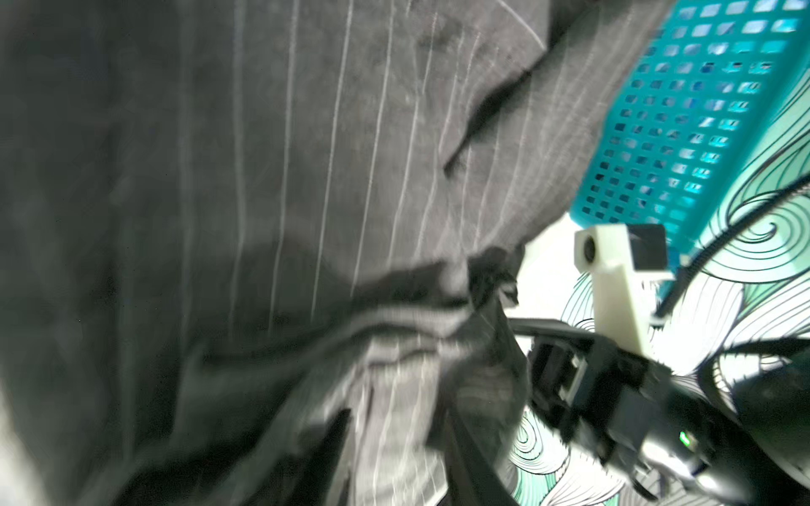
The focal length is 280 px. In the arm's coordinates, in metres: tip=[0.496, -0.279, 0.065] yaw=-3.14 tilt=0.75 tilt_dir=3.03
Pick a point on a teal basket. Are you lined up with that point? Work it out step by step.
Teal basket: at (718, 71)
Spot straight below the gripper: (365, 387)
Error right in the image ≈ 0.290 m
Error up in the image ≈ 0.097 m
Image right, in the arm's axes = (cos(yaw), sin(yaw)) = (cos(-3.14), sin(-3.14)) = (-1.000, -0.002)
Image up, in the arm's axes = (-sin(yaw), cos(yaw)) = (0.002, -1.000)
Move = error right × image right + error up × image up = 0.290 × (-1.000, -0.002) + 0.097 × (0.002, -1.000) = (-0.290, -0.098) m
Target = tip + move = (0.496, -0.279) + (-0.290, -0.098) = (0.206, -0.377) m
Distance to move = √((-0.290)² + (-0.098)²) = 0.306 m
Lined up (within 0.02 m)? 0.306 ≥ 0.02, so no
